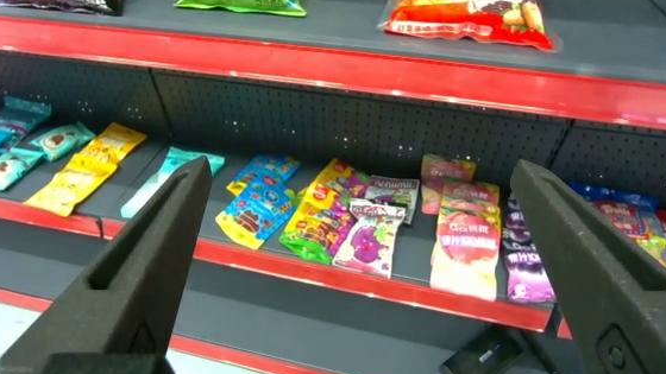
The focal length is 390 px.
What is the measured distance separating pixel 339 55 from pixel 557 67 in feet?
0.70

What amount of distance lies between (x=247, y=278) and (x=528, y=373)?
2.446 ft

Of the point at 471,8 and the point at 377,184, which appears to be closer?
the point at 471,8

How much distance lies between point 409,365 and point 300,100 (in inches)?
25.96

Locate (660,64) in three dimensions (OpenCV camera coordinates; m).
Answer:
(0.323, -0.121, 0.380)

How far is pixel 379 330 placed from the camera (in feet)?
3.17

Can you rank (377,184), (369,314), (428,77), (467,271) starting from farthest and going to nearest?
(369,314) > (377,184) > (467,271) > (428,77)

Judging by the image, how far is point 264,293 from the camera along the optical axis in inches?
40.86

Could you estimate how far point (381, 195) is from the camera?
0.78 metres

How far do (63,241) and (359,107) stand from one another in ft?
3.36

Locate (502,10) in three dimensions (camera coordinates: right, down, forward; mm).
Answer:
(175, -183, 399)

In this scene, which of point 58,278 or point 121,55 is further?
point 58,278

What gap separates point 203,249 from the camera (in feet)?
2.37

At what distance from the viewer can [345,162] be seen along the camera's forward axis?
876 mm

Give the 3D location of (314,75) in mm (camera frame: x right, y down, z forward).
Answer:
(-19, -118, 413)

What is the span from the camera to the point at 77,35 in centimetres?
46.0

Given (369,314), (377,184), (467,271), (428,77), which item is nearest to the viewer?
(428,77)

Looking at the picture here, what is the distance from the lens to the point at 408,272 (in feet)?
2.20

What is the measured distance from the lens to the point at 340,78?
40.8 centimetres

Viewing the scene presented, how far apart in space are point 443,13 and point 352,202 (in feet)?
1.30

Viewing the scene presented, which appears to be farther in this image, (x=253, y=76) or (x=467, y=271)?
(x=467, y=271)

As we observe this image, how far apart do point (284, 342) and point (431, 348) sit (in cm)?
35.6

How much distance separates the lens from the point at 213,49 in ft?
1.41
